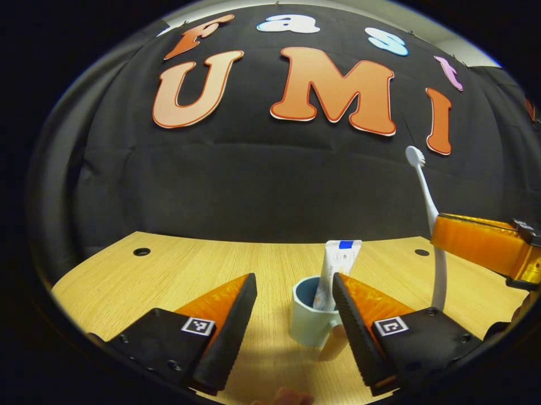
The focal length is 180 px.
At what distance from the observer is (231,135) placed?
0.46 metres

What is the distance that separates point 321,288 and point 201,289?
26.1cm

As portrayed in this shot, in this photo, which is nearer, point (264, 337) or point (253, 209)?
point (264, 337)

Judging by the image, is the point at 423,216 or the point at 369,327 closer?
the point at 369,327

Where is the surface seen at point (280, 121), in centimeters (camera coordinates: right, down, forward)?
(2.1, -25.1, 44.9)

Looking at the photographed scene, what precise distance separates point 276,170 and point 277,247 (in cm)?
26.1

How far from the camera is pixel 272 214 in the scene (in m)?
0.53

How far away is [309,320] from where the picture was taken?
0.16m

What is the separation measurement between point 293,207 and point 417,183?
1.504 ft

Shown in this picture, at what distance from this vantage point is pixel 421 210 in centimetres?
51.7

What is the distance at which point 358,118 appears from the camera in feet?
1.41

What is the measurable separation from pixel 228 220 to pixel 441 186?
0.81 m

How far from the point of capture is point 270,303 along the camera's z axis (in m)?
0.29

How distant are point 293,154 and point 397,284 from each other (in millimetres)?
465

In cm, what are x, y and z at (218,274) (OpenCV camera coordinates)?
(-12.6, 18.7, 37.9)

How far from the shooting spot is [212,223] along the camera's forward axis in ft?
1.79

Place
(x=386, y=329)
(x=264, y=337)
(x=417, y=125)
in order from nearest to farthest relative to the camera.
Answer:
(x=386, y=329) → (x=264, y=337) → (x=417, y=125)

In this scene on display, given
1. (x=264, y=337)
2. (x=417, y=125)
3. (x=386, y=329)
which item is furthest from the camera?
(x=417, y=125)

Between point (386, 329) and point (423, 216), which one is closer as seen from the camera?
point (386, 329)

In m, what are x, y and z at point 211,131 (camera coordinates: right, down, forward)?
(-0.175, -0.227, 0.460)

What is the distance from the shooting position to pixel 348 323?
0.265 feet

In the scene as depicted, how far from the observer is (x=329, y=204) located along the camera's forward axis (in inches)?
20.54

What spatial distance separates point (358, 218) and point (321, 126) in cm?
34.9
